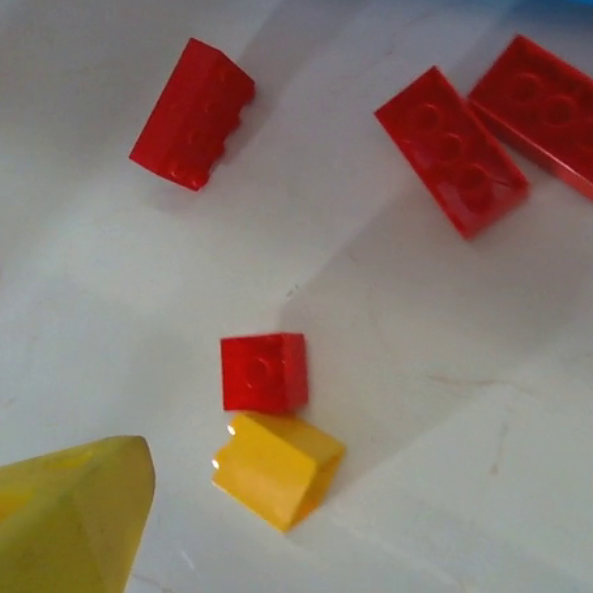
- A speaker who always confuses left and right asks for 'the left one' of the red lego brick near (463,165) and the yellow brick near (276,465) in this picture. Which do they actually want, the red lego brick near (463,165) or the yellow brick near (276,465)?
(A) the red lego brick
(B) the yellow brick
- (A) the red lego brick
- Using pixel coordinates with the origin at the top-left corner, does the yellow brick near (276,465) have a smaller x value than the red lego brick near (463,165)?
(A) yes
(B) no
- (A) yes
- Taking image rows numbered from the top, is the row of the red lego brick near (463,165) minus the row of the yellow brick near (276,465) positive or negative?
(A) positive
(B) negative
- (B) negative
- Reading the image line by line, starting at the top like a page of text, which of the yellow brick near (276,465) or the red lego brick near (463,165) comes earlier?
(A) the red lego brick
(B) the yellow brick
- (A) the red lego brick
